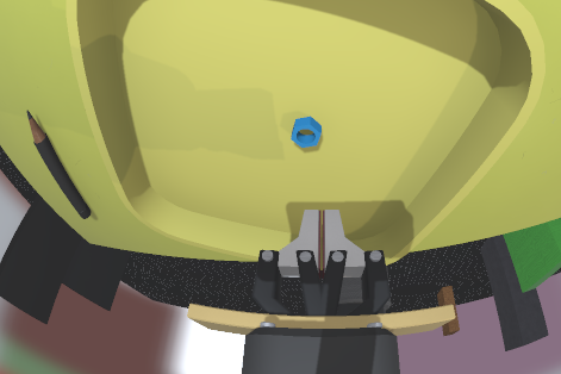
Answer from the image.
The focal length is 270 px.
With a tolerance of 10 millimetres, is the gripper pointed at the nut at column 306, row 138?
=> Nope.
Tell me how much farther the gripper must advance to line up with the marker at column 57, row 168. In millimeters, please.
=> 32 millimetres.
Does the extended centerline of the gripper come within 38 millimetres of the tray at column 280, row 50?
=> Nope.
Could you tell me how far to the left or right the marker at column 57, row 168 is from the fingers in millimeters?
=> 234 millimetres left.
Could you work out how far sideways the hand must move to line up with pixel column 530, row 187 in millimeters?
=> 166 millimetres right.
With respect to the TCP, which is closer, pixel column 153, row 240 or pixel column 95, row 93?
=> Pixel column 95, row 93.
